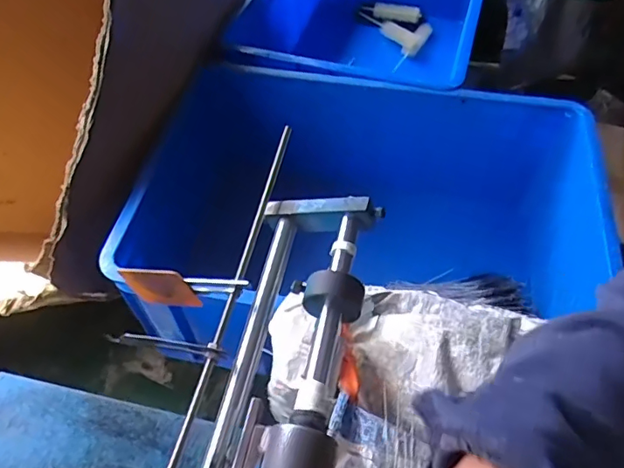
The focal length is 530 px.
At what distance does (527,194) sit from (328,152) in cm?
35.6

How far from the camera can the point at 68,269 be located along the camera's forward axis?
759 mm

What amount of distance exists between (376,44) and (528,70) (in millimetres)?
451

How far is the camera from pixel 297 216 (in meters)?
0.418

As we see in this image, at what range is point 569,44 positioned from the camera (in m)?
1.258

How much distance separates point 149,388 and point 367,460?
2.652ft

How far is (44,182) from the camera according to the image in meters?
1.106

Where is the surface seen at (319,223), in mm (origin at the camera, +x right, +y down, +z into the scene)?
(6, -9, 419)

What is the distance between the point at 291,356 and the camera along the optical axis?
1.750 ft

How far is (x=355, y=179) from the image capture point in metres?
0.973

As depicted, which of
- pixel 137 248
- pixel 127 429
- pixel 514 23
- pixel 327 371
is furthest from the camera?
pixel 514 23

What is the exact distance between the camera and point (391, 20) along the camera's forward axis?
4.279ft

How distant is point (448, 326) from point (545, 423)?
236mm

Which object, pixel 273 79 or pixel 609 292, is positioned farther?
pixel 273 79

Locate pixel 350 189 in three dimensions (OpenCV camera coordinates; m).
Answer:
(0.071, -0.083, 0.989)

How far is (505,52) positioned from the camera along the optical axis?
140.0 cm

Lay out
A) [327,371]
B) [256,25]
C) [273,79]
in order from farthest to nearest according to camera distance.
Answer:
1. [256,25]
2. [273,79]
3. [327,371]

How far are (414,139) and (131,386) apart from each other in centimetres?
75.2

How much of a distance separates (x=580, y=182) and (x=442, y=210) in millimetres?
236

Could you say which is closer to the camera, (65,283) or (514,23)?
(65,283)

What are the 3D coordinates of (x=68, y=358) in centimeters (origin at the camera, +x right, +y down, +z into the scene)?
(-52.6, 26.9, 113.8)

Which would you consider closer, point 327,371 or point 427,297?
point 327,371

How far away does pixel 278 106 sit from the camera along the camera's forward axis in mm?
872
